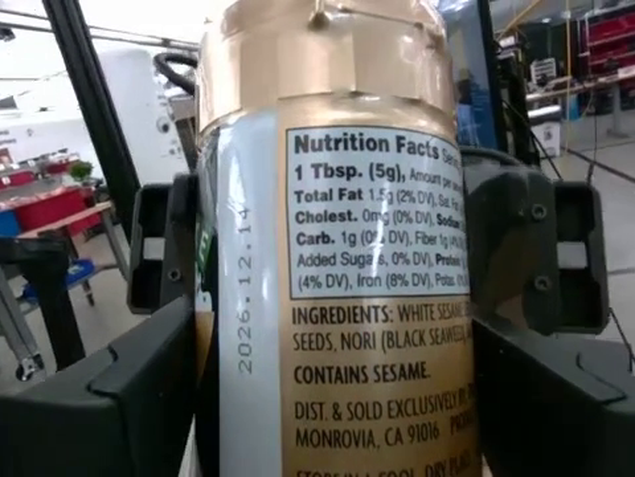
Operator: Could you tell me how far apart point 541,64 and point 72,194 really are? I need it in centimeters.
Robot: 531.5 centimetres
Operator: Quick one: depth of point 393,253? I need it in centimeters.
Robot: 7.3 centimetres
Operator: How long would a straight line from point 357,125 to point 619,308 be? I need it in centimeters.
Robot: 278.2 centimetres
Operator: How far apart are point 423,347 and point 393,253 in real space, point to point? I need it in centimeters.
Robot: 1.6 centimetres
Operator: Give me the depth of point 72,194. I need it in centimeters.
Robot: 323.8 centimetres
Operator: Depth reading at point 357,125? I need it in centimeters.
Robot: 7.5 centimetres
Operator: Estimate how far from the lens point 394,204 is. I need it in centimeters.
Robot: 7.5 centimetres
